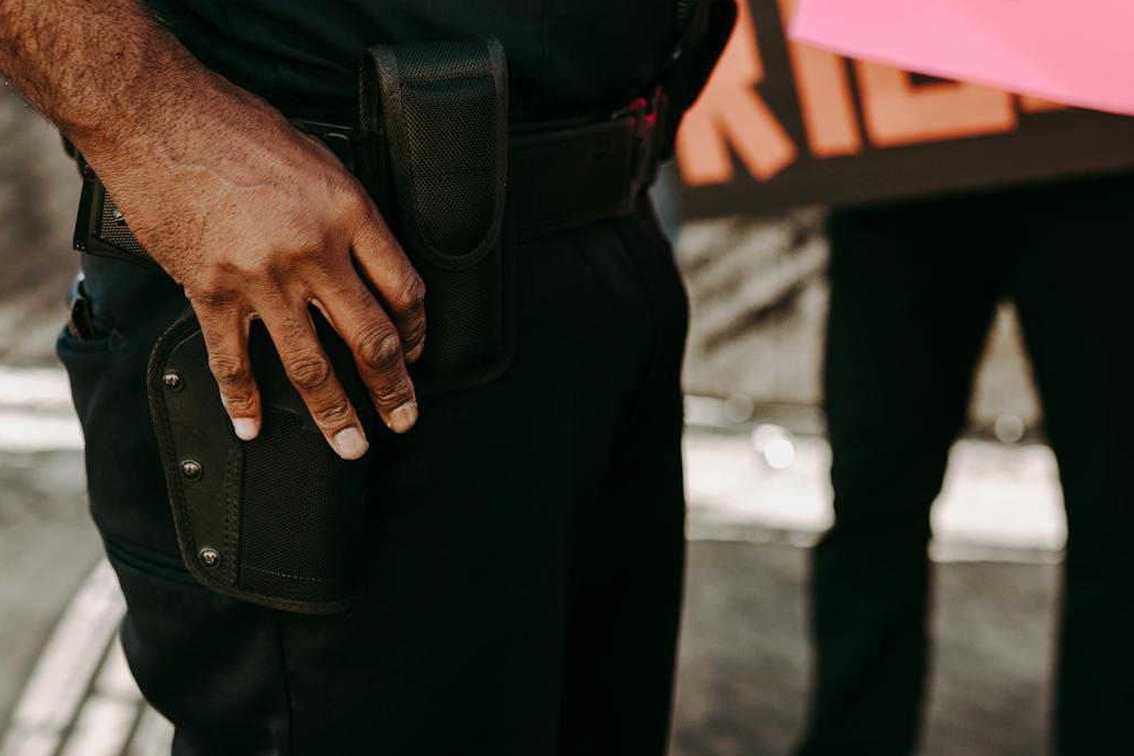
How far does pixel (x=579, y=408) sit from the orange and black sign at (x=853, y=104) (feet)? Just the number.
2
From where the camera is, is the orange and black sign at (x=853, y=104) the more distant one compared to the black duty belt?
yep
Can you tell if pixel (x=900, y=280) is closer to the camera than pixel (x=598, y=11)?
nope
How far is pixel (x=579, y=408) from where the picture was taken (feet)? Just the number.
4
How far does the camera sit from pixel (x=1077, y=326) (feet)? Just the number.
6
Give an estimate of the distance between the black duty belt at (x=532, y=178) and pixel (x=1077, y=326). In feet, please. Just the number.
3
